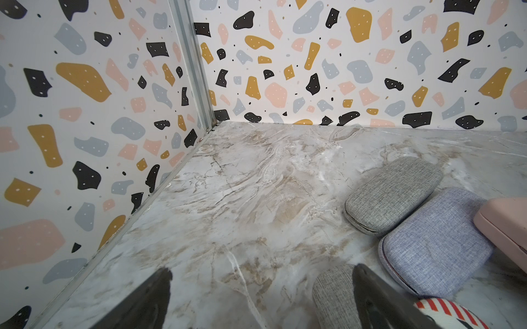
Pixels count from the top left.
Operator: How far does the hand need to go straight ahead to be even with the grey fabric case located at (379, 204), in millimetres?
Robot: roughly 111 mm
Operator: Check whether the grey fabric case located at (379, 204) lies right of the TCP. (yes/no)
Robot: yes
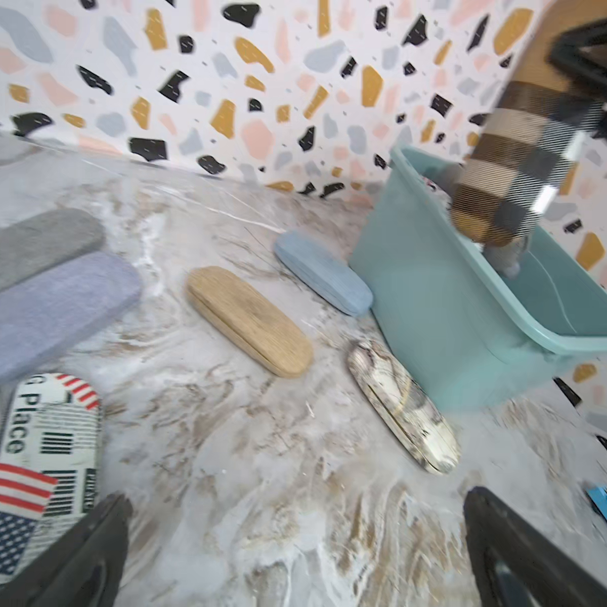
Operator: How far does the hand need to go straight ahead to be even with the teal storage box located at (484, 334), in millimetres?
Robot: roughly 228 mm
Operator: Check whether the plaid case located at (541, 121) lies right of the TCP. (yes/no)
Robot: yes
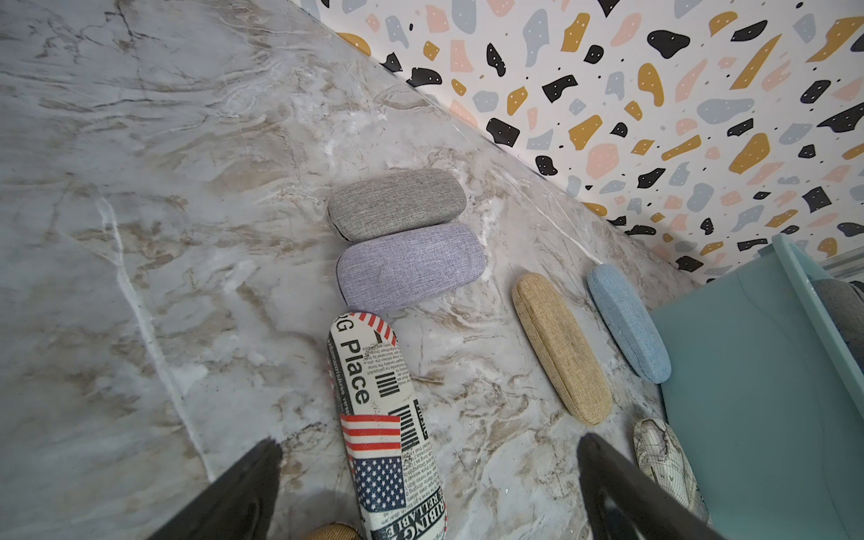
Operator: How far does the hand need to go straight ahead to be even with the grey fabric case located at (400, 201), in millimetres?
Robot: roughly 228 mm
Operator: Check whether the grey fabric case located at (400, 201) lies right of the TCP. (yes/no)
Robot: no
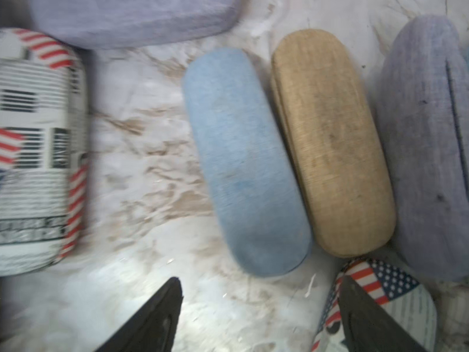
Operator: How far does the hand need to go straight ahead to be even with the light-blue fabric oblong case located at (259, 209), in millimetres?
Robot: roughly 44 mm
Operator: Check whether the newspaper-print case located at (35, 94) lies right of the TCP. (yes/no)
Robot: no
